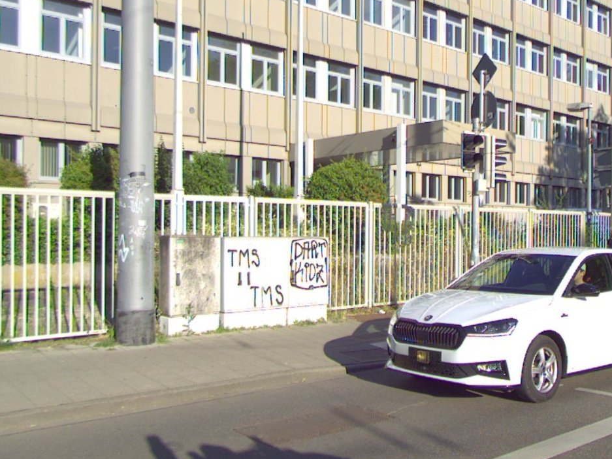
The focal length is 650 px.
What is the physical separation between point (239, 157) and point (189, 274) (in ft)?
70.4

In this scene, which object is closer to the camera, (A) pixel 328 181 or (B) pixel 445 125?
(A) pixel 328 181

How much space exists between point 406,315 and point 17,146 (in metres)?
22.0

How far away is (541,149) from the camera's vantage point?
45314 mm

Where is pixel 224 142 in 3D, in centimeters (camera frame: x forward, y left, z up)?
(2963, 366, 379)

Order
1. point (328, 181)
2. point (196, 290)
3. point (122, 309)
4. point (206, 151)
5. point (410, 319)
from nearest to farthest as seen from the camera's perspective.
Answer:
point (410, 319)
point (122, 309)
point (196, 290)
point (328, 181)
point (206, 151)

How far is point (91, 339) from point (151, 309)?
90 cm

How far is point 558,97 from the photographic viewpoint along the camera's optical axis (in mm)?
46772

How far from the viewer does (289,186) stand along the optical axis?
26.7 meters

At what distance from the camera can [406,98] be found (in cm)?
3796

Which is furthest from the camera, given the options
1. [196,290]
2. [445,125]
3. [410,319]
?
[445,125]

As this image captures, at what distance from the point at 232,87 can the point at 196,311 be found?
867 inches

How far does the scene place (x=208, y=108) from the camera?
29.3 m

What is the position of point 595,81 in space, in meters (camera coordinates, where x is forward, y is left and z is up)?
(51.13, -23.53, 11.59)

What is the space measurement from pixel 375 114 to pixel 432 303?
29.8 m

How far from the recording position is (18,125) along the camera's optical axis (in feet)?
80.4

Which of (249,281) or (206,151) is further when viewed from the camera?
(206,151)

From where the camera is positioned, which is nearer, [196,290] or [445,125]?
[196,290]

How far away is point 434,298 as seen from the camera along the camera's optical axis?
669 centimetres

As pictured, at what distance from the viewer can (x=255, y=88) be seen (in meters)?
31.1

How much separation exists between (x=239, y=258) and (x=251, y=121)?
71.0ft

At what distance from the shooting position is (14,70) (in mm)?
24495

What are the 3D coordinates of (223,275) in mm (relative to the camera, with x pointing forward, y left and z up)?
(9660, 1204, -645)
